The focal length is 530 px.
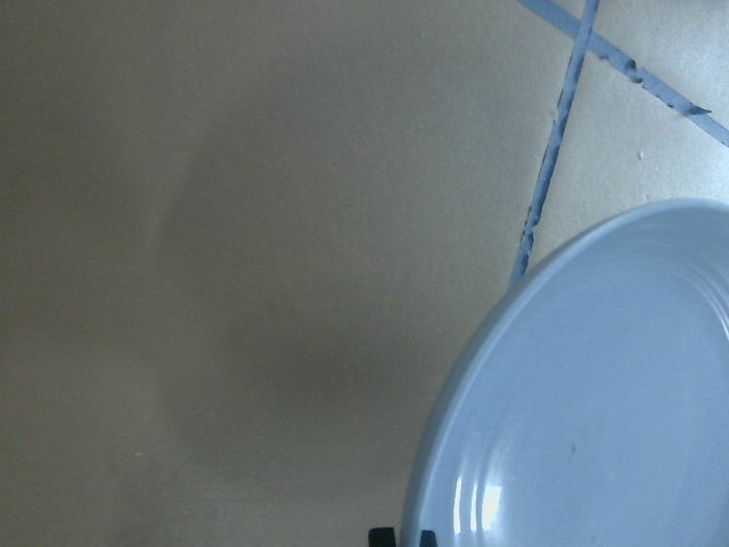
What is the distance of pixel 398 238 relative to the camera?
0.229m

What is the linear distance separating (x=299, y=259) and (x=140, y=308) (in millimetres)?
60

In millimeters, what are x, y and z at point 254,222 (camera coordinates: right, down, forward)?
(-40, -20, 193)

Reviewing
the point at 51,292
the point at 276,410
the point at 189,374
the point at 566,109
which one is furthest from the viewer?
the point at 566,109

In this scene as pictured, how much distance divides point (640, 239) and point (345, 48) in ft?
0.415

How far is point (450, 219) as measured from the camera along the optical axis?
24.2cm

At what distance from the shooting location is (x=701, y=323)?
0.205 m

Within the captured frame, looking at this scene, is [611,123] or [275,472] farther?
[611,123]

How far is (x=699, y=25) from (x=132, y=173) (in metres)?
0.342

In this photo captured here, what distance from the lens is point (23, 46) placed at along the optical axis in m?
0.147

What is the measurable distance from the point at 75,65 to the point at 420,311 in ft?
0.528

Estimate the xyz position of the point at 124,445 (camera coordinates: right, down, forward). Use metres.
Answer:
(-0.083, 0.058, 0.184)

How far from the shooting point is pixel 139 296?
177 millimetres

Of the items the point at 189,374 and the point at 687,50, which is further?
the point at 687,50

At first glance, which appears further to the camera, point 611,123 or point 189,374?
point 611,123

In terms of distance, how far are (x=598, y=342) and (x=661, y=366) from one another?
35 mm

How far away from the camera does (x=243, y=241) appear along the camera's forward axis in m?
0.192

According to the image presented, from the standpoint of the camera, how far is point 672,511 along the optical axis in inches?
8.20

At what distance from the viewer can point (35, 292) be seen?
160 millimetres

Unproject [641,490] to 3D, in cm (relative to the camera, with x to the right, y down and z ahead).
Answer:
(10.5, 8.2, 20.1)

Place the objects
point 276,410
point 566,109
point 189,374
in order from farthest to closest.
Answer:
point 566,109
point 276,410
point 189,374

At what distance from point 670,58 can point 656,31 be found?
22 mm

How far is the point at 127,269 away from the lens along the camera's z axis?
0.173m
